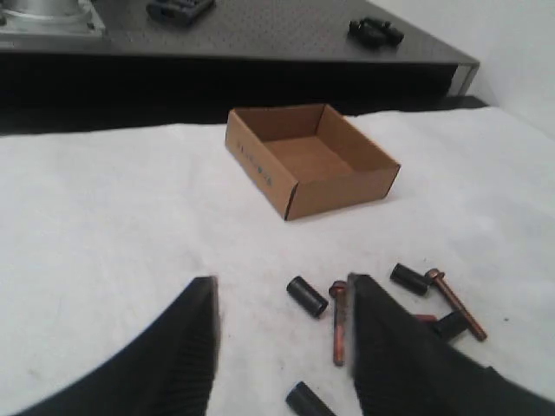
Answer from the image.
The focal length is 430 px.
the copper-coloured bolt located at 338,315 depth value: 35.4 centimeters
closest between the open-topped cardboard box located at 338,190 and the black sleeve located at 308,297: the black sleeve
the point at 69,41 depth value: 56.0 centimeters
